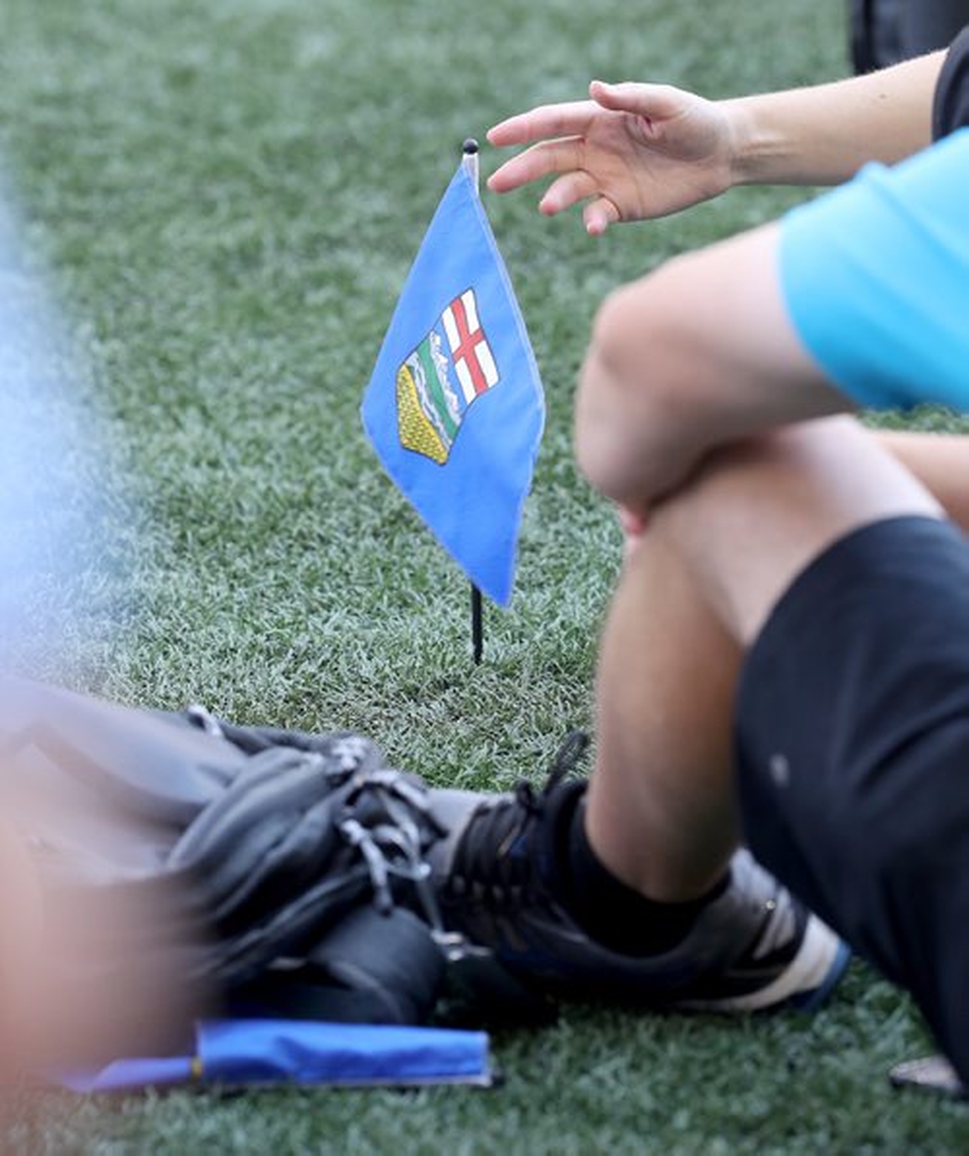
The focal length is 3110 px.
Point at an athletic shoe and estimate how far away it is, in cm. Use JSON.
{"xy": [570, 961], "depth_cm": 196.2}
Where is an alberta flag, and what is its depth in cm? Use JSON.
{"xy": [460, 394], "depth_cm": 223.8}
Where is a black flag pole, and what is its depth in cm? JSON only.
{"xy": [477, 599], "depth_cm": 231.3}
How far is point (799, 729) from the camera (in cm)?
167.8
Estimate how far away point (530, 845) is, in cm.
197.9
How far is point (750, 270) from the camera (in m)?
1.646
